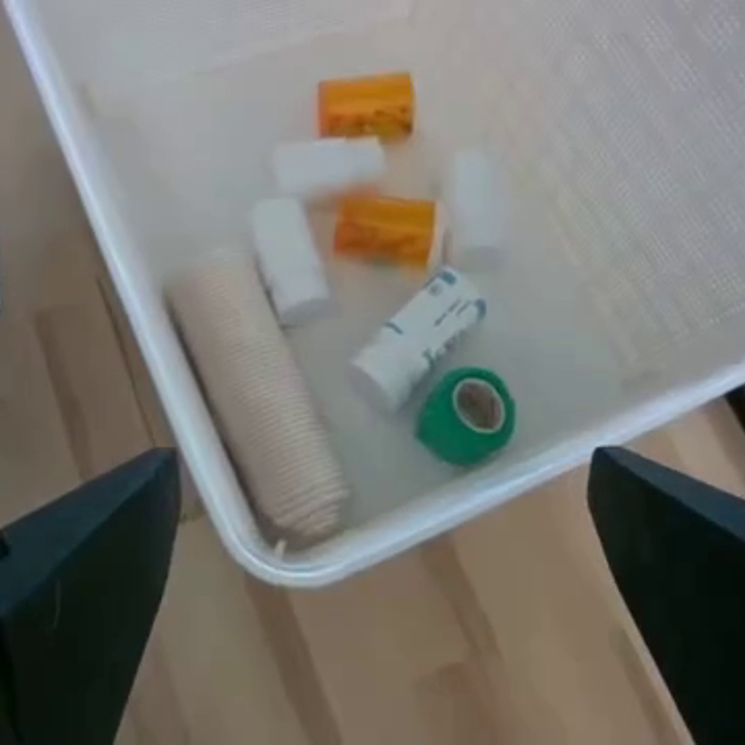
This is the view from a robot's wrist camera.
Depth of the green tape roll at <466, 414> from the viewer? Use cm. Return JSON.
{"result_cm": 38.3}

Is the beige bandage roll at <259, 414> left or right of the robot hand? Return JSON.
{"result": "left"}

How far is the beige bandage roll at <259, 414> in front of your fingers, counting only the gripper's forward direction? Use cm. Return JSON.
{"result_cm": 23.5}

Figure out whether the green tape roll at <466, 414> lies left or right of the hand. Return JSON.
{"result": "right"}

